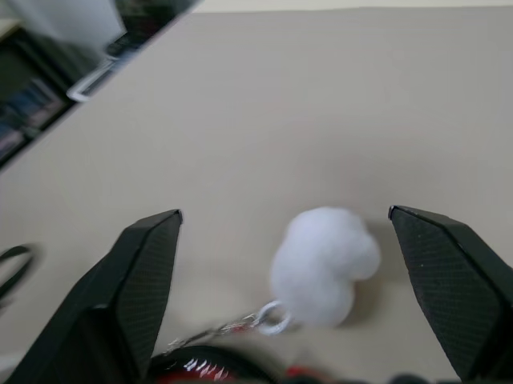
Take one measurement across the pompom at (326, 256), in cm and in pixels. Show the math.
True size: about 6.2 cm
Opposite edges: (316, 325), (334, 207)
Size in the image = sqrt((334 - 316)^2 + (325 - 207)^2) = 119 px
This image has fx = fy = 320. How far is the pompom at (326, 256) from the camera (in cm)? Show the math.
Distance = focal length * true size / size in the image = 320 * 6.2 / 119 = 16.7 cm
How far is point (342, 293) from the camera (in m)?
0.155
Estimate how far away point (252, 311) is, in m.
0.191
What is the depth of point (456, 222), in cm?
8.0
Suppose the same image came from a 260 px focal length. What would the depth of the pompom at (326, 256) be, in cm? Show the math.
Distance = focal length * true size / size in the image = 260 * 6.2 / 119 = 13.5 cm
